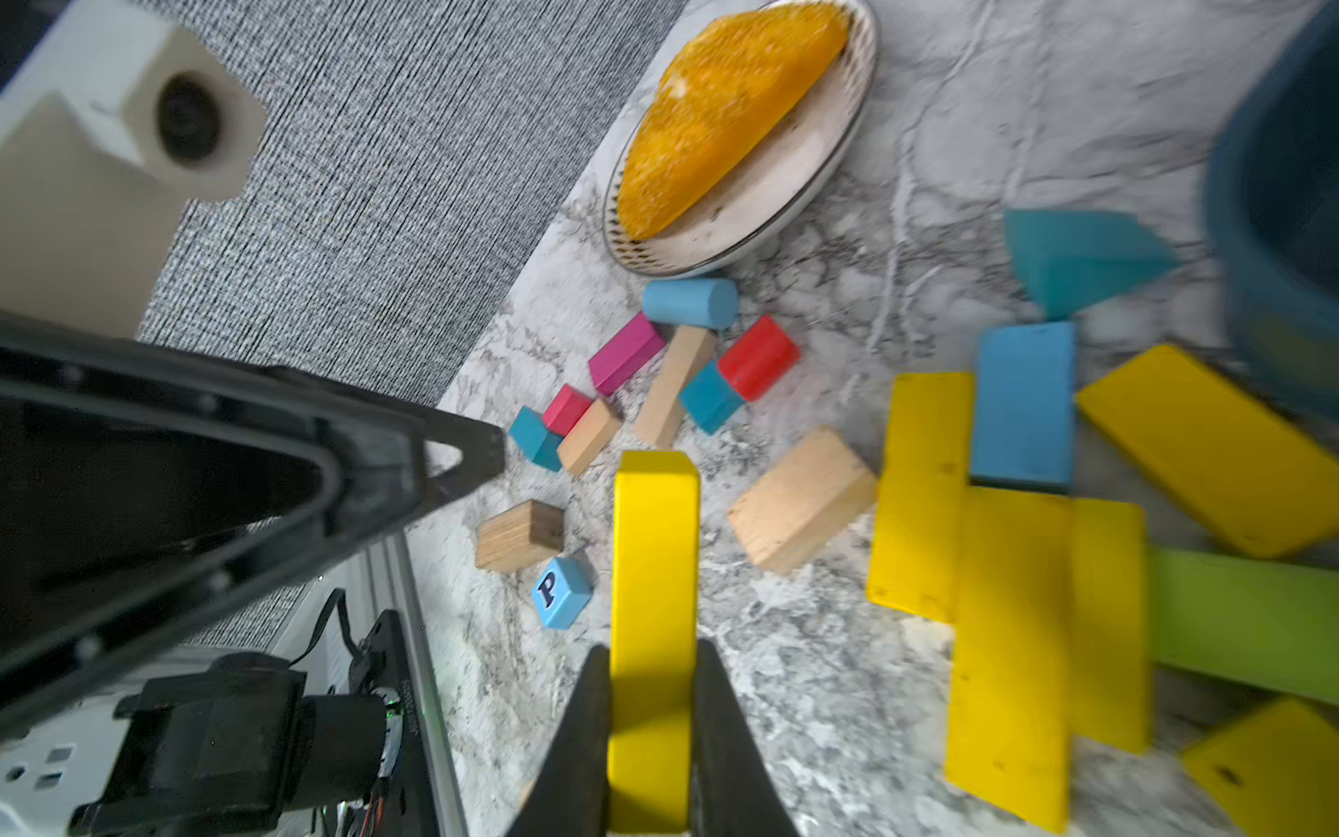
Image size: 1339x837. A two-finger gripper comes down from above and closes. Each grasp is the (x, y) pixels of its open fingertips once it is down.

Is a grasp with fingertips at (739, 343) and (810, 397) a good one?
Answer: Yes

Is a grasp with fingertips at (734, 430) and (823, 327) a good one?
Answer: Yes

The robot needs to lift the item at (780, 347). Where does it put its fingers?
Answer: [[723, 384], [819, 354]]

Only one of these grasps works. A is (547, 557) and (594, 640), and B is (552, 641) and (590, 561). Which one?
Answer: B

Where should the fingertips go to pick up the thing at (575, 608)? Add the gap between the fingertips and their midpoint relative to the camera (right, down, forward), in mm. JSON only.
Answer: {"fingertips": [[538, 658], [602, 542]], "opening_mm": 80, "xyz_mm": [-52, 115, 299]}

